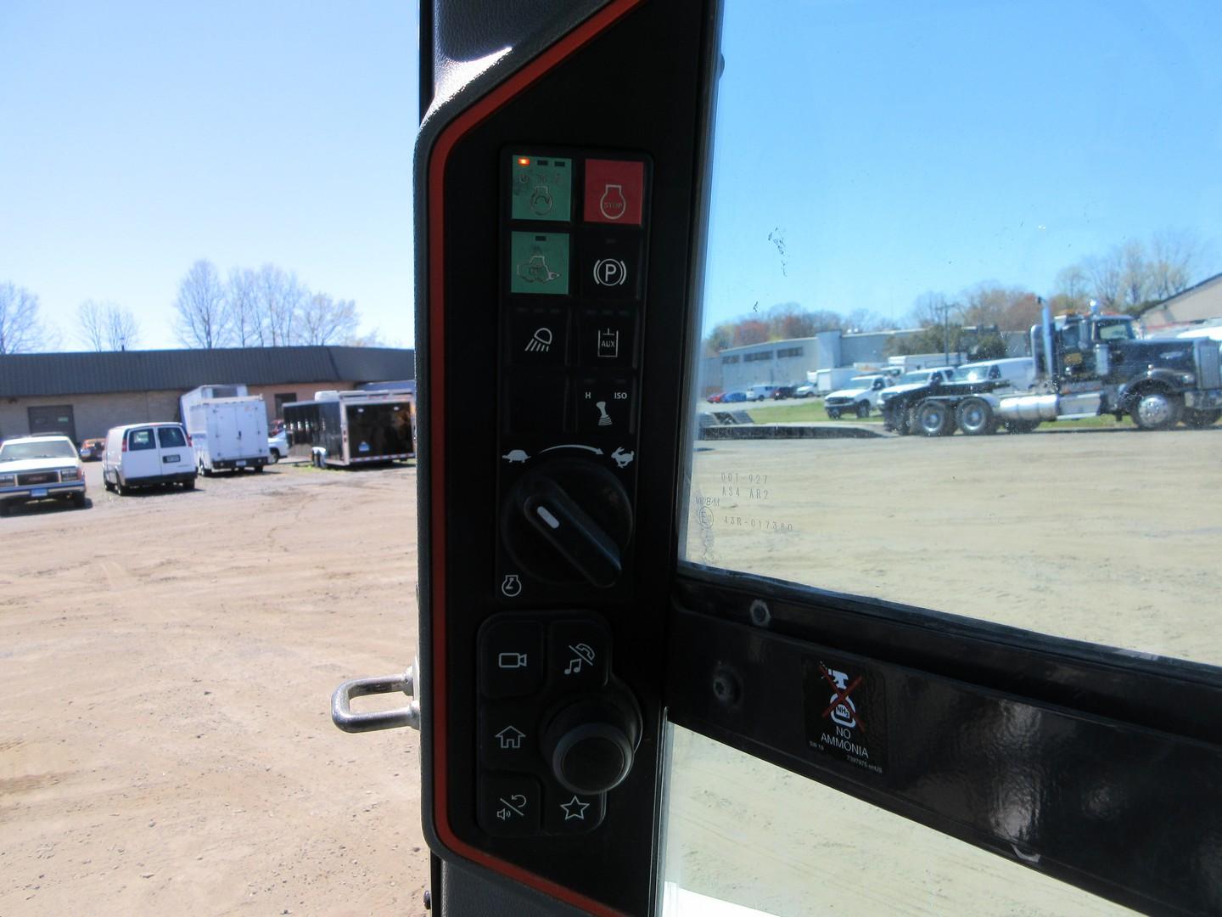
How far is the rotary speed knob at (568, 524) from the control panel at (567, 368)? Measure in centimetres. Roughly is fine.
Looks like 6 centimetres.
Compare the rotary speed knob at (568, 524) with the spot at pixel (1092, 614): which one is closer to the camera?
It looks like the spot at pixel (1092, 614) is nearer.
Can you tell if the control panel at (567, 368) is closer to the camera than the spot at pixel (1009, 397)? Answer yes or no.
no
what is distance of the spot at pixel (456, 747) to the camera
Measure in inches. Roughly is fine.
It's roughly 20 inches from the lens.
